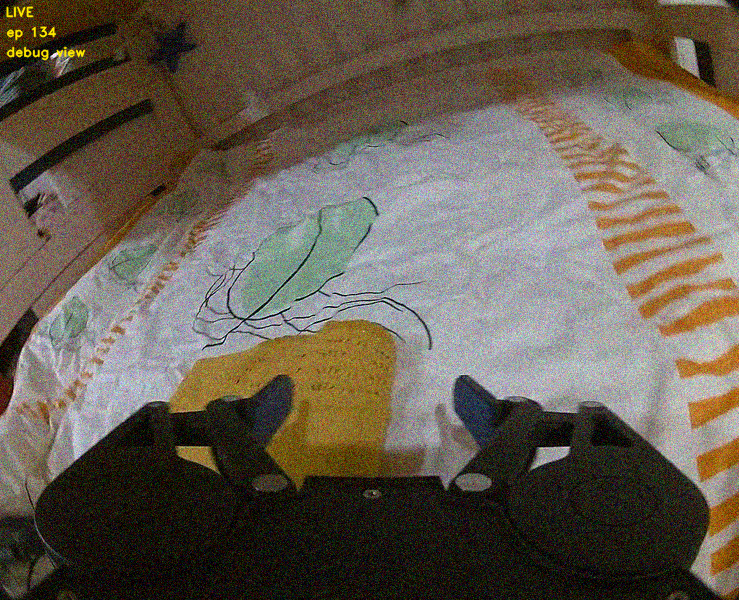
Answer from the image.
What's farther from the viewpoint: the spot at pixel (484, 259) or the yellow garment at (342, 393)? the spot at pixel (484, 259)
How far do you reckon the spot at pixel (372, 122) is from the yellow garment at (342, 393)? 89.1 centimeters
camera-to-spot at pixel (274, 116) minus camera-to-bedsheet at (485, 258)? 81.9 centimeters
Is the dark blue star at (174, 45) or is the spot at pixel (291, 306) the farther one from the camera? the dark blue star at (174, 45)
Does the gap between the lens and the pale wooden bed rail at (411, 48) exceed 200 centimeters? no
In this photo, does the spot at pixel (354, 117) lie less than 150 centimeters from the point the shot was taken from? yes
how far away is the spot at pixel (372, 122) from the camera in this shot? 88.0 centimeters
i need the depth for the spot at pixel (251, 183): 90.7 centimeters
